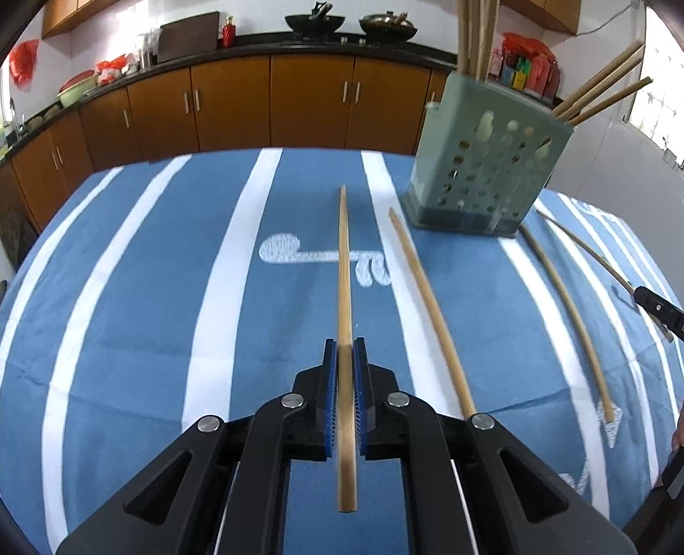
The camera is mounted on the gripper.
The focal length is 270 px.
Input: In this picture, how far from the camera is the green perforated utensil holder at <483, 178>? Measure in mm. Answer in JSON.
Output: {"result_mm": 200}
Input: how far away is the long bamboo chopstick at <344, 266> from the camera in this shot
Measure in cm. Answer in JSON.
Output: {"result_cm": 16.5}
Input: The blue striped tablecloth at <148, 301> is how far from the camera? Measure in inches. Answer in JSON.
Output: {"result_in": 6.3}
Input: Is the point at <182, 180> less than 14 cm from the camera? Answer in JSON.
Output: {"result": false}
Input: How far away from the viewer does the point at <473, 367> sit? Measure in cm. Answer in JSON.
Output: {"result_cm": 15.4}
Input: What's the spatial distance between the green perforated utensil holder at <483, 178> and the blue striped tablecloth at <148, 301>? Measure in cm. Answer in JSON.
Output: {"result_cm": 28.4}
